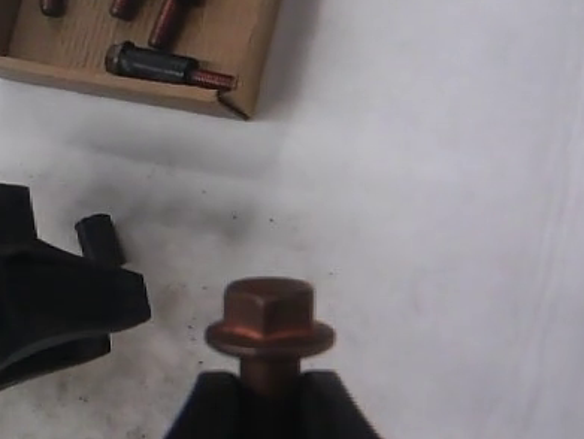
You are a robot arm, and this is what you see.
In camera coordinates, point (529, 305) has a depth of 12.0 in.
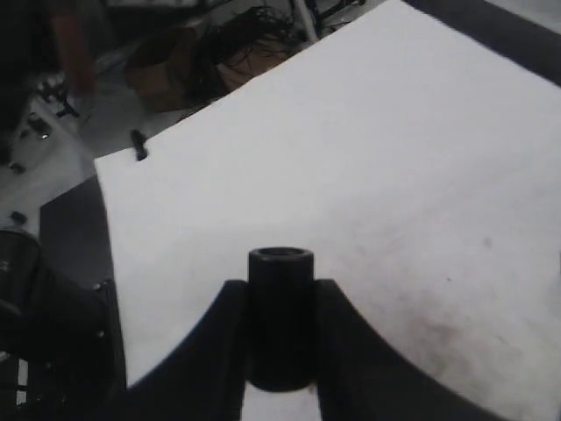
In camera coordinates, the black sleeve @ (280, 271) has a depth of 4.2 in.
